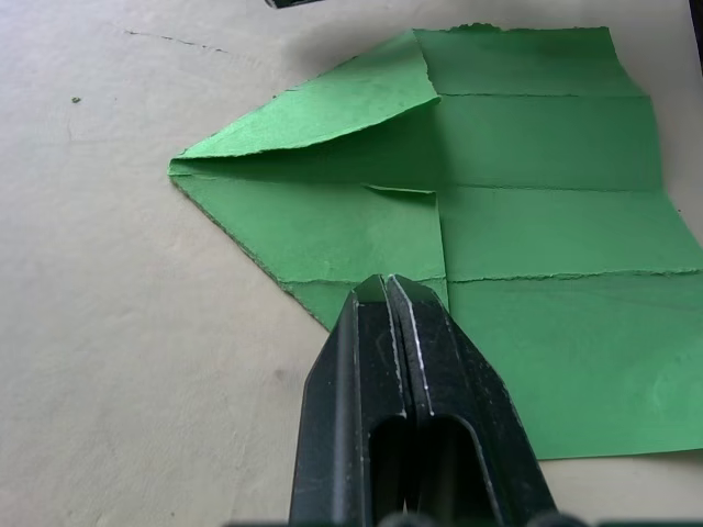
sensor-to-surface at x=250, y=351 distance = 4 inches.
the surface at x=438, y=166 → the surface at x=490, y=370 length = 3 inches.
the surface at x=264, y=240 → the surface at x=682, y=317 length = 4 inches.
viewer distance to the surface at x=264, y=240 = 4 inches.
